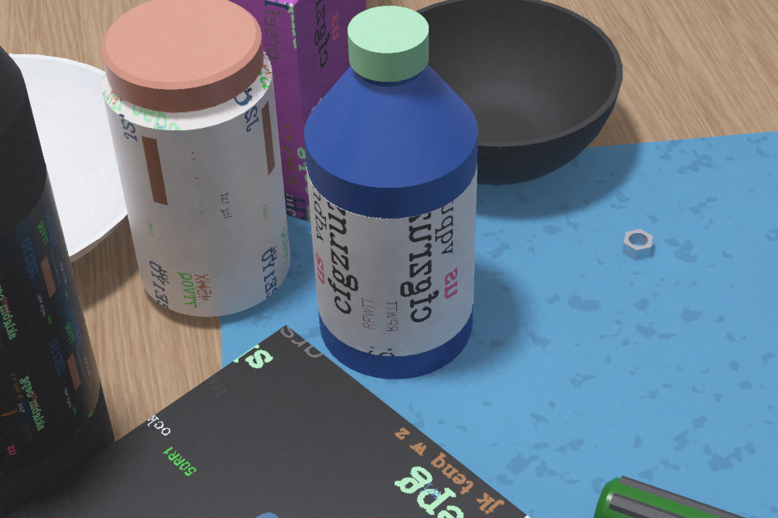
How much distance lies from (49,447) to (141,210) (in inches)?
4.48

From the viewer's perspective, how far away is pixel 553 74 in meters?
0.727

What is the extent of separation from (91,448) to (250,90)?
6.12 inches

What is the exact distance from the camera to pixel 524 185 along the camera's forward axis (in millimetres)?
695

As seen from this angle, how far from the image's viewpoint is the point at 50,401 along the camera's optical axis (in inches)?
20.42

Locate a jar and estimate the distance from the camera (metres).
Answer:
(198, 154), 0.563 metres

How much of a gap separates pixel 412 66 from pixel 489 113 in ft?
0.710

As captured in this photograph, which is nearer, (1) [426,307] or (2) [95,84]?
(1) [426,307]

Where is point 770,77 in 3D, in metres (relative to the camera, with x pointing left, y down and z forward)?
(-0.205, -0.098, 0.757)

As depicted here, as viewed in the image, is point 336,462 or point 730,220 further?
point 730,220

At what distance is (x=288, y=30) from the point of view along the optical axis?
1.975 ft

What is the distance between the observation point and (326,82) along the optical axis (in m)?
0.648

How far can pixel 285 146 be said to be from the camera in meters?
0.651

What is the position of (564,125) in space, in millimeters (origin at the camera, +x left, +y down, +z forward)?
(-89, -67, 714)

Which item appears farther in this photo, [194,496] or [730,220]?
[730,220]

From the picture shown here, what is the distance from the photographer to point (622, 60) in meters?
0.771

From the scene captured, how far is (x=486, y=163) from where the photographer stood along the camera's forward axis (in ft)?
2.128

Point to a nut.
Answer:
(637,239)

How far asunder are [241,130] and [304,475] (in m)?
0.139
